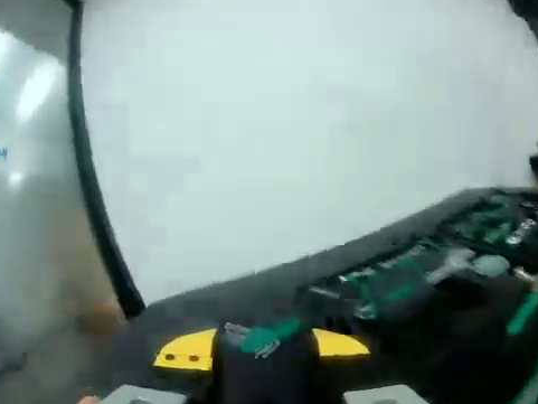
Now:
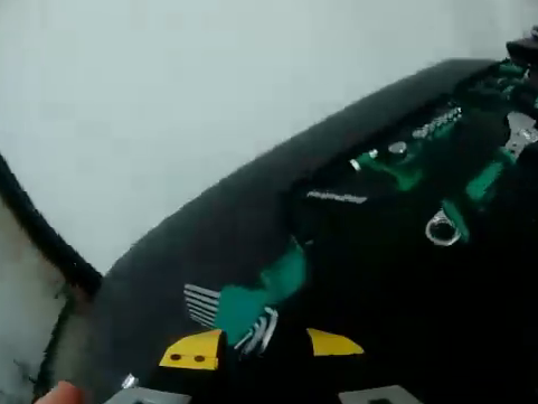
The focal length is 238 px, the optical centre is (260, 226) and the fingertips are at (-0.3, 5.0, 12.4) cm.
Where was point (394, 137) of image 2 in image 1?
[371, 264]
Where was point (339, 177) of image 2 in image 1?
[331, 283]
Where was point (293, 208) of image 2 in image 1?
[301, 299]
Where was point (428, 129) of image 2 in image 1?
[393, 261]
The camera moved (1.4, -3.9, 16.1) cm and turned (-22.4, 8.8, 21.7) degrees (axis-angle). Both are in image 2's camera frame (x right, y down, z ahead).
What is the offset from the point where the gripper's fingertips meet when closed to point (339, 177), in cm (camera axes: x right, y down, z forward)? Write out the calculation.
Same point in image 1: (331, 283)
Lens distortion: too large to triangulate
Depth by eye ~ 18.3 cm
Right of the camera ~ 6.4 cm
Down from the camera ~ -4.0 cm
Offset = (right, down, depth) - fingertips = (6.4, -4.0, 18.3) - (-0.3, 5.0, 12.4) = (6.7, -9.0, 5.9) cm
If I closed now, would that point be between the fingertips? no
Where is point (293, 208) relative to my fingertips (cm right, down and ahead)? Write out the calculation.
Same point in image 1: (301, 299)
Lens distortion: too large to triangulate
Depth by eye ~ 18.7 cm
Right of the camera = (x - centre x) * depth / focal length = (293 - 260) * 18.7 / 238 = 2.6 cm
Down from the camera = (y - centre y) * depth / focal length = (208 - 226) * 18.7 / 238 = -1.4 cm
Offset = (right, down, depth) - fingertips = (2.6, -1.4, 18.7) - (-0.3, 5.0, 12.4) = (2.9, -6.4, 6.3) cm
If I closed now, would that point be between the fingertips? no
